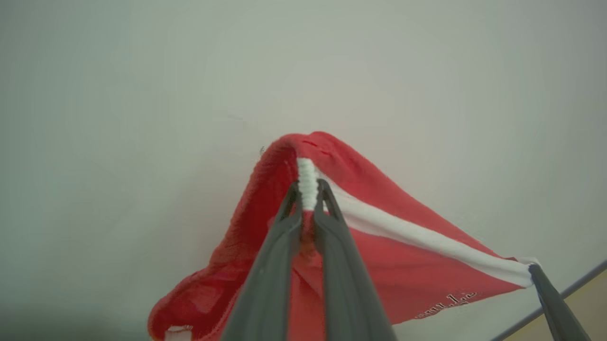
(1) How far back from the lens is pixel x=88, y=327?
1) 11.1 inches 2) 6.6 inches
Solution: 1
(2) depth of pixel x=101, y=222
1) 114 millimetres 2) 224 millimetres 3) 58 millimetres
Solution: 2
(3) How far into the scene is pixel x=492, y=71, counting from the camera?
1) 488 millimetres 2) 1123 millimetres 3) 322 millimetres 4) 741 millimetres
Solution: 3
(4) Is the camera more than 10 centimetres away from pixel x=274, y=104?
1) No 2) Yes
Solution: 2
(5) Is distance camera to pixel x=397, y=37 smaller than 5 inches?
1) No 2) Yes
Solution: 1
